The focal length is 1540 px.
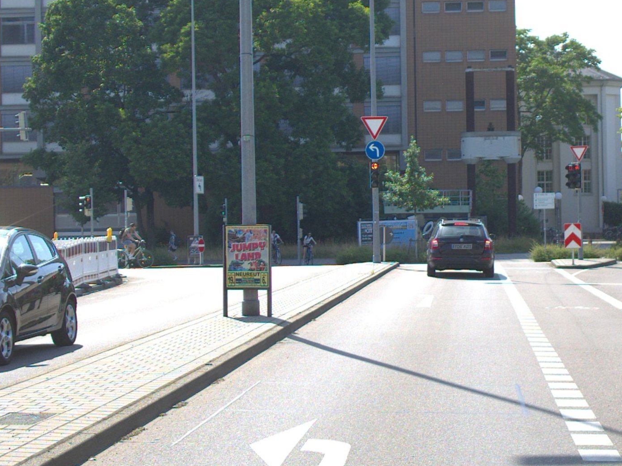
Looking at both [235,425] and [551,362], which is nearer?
[235,425]

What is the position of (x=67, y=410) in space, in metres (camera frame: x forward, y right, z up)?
(11.04, -1.75, -1.26)

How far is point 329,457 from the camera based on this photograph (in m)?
9.67

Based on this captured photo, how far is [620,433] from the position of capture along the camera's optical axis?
11014mm

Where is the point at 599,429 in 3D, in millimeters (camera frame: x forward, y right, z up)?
(11084, 2084, -1414)

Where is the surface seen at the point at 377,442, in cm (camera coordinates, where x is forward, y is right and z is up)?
(1037, 45, -141)

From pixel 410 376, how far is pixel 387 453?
4.81 m

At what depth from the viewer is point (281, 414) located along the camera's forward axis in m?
11.9

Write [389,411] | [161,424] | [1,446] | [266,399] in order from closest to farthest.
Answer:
[1,446]
[161,424]
[389,411]
[266,399]

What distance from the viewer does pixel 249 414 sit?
1192 cm

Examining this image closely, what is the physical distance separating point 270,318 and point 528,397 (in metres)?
8.20

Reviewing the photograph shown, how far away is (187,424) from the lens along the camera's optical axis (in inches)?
442

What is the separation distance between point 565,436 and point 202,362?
474cm

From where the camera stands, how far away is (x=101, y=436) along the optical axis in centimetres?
984

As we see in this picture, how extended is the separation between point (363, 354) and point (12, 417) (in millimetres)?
6977

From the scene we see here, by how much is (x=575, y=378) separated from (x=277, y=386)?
2.96 meters

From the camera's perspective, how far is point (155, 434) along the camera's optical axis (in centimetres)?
1071

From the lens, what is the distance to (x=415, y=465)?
373 inches

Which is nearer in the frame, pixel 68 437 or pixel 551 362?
pixel 68 437

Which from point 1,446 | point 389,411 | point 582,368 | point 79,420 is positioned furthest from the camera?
point 582,368

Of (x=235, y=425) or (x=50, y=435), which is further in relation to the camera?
(x=235, y=425)

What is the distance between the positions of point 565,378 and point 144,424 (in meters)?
5.34

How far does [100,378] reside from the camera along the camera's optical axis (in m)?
13.2
